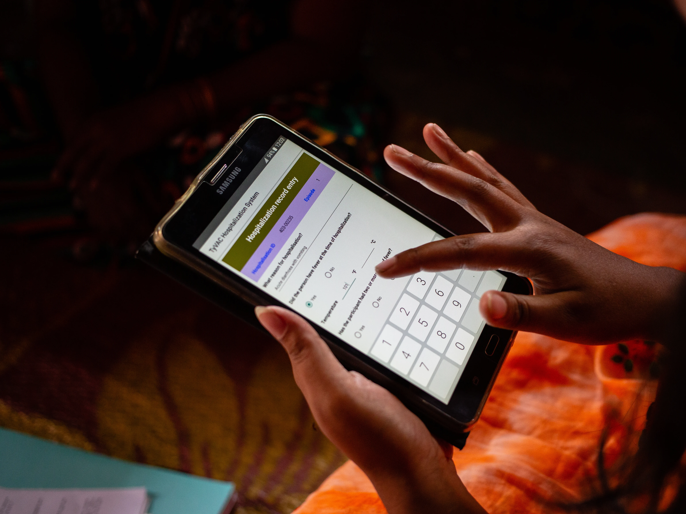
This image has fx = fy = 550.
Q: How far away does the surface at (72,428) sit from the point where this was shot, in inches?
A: 15.6 in
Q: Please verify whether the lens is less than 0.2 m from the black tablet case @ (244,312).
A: Nope
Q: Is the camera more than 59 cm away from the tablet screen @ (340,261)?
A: Nope
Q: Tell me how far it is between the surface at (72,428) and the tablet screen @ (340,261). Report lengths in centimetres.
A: 26.1 cm
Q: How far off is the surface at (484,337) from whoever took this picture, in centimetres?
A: 29.6 cm
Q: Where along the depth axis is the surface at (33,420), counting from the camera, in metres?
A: 0.392 m
